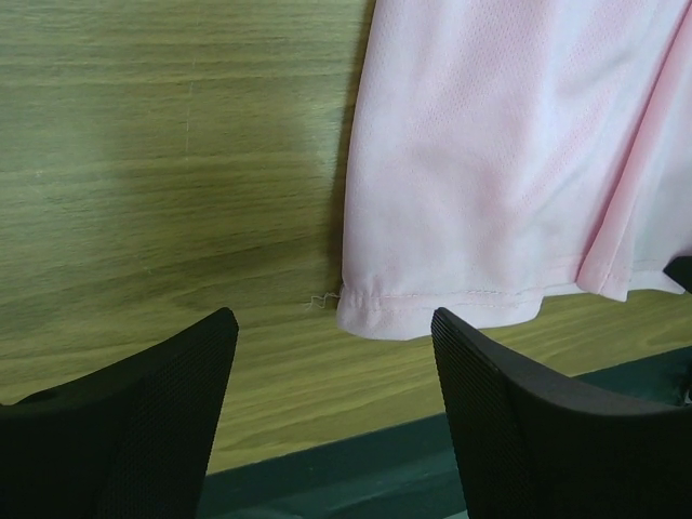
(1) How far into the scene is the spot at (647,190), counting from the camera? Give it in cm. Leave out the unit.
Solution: 21.5
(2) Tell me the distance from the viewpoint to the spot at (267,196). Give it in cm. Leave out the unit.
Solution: 15.8
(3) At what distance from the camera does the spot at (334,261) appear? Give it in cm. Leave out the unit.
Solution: 18.3
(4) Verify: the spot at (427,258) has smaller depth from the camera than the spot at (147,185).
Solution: No.
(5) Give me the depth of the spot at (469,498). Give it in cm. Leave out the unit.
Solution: 10.7
